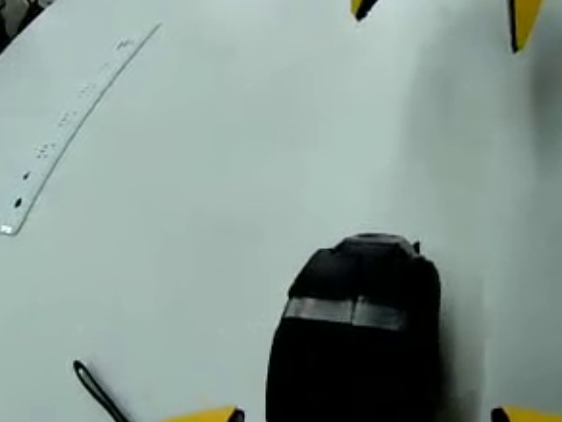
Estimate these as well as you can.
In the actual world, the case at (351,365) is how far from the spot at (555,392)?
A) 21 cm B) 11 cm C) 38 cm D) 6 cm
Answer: B
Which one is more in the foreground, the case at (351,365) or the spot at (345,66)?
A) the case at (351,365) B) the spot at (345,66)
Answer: A
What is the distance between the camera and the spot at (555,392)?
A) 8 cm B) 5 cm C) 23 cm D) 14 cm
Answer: D
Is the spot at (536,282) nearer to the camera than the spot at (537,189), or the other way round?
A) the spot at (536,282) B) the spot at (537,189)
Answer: A
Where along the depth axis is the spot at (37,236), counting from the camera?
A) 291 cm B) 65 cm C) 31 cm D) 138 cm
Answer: C
